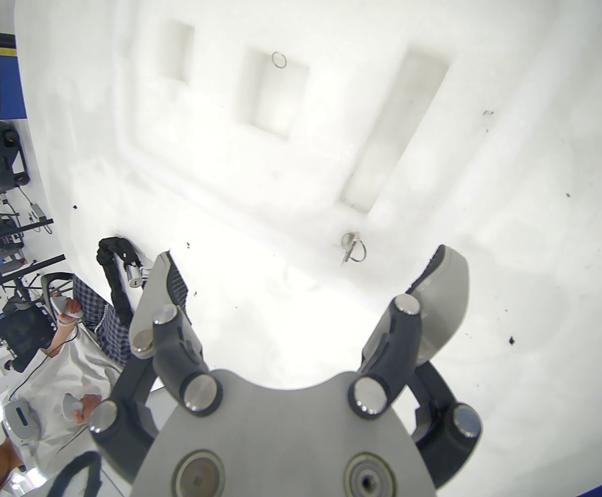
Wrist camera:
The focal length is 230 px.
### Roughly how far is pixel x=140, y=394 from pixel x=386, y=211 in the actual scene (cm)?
14.4 cm

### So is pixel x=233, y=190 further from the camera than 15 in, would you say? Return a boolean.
False

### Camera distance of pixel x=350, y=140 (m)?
0.133 m

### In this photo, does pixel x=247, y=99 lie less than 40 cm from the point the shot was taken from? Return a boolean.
True

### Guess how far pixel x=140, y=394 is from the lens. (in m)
0.073 m

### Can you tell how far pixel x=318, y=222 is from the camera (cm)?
16.1 cm

